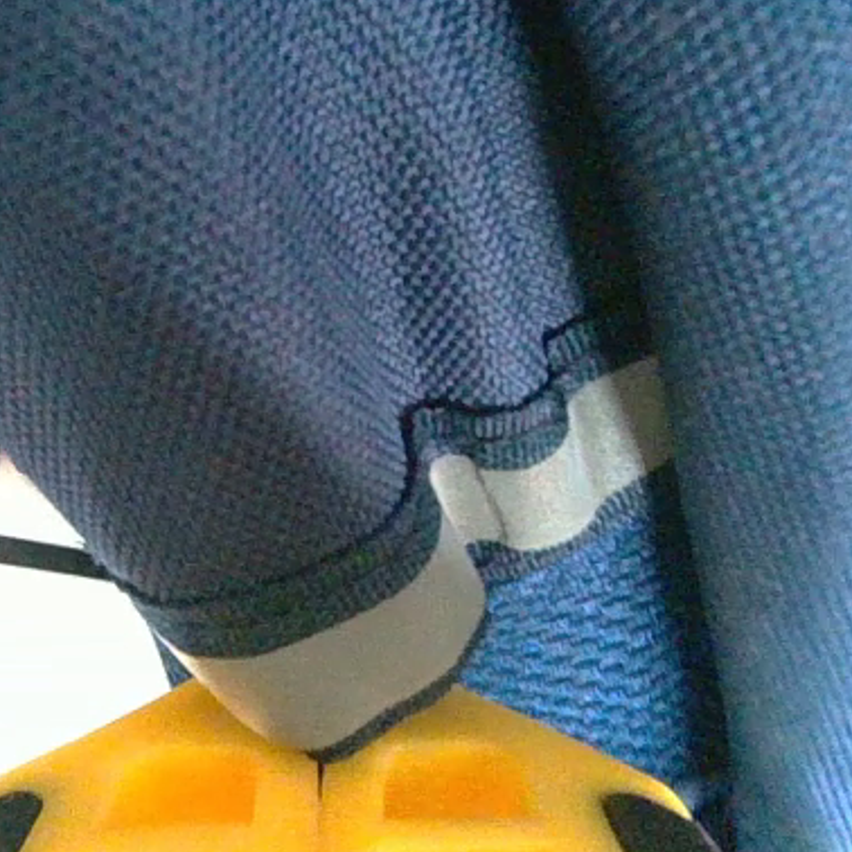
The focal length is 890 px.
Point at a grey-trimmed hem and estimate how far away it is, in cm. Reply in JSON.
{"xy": [327, 650], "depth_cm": 6.5}
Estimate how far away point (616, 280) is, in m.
0.069
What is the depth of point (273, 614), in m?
0.064
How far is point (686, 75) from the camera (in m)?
0.054
